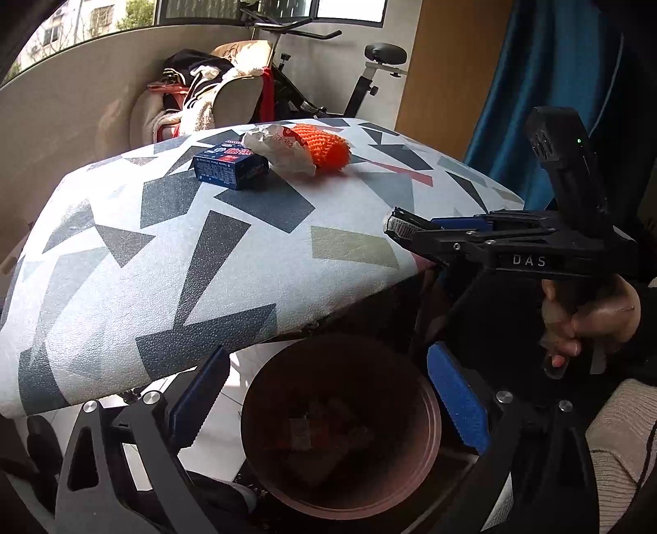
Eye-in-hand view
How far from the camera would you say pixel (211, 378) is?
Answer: 0.089 m.
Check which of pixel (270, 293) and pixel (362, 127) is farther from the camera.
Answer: Pixel (362, 127).
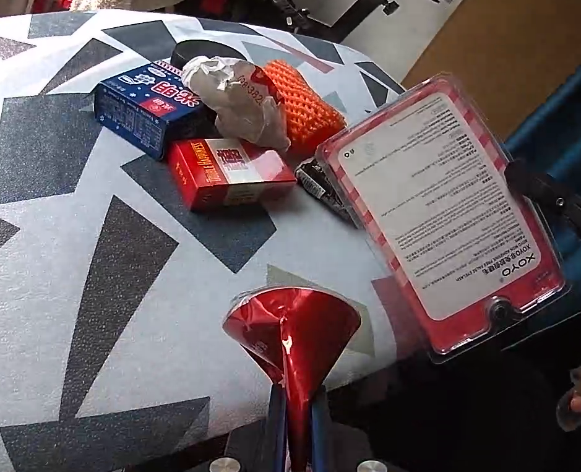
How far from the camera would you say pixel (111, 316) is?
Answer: 0.198 m.
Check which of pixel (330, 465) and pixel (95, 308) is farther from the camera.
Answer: Pixel (95, 308).
